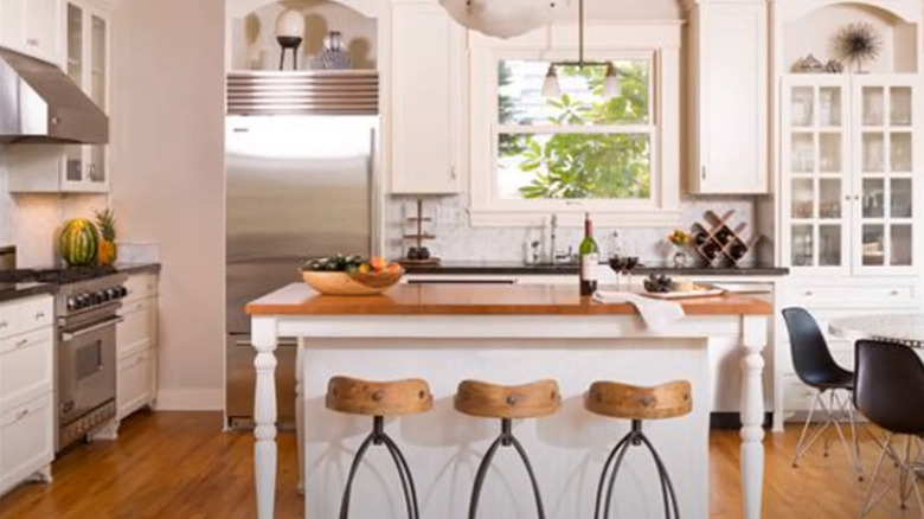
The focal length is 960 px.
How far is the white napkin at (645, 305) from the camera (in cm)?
340.0
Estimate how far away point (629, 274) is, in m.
3.838
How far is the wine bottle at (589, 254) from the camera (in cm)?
381.2
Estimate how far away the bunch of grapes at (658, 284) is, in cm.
376.4
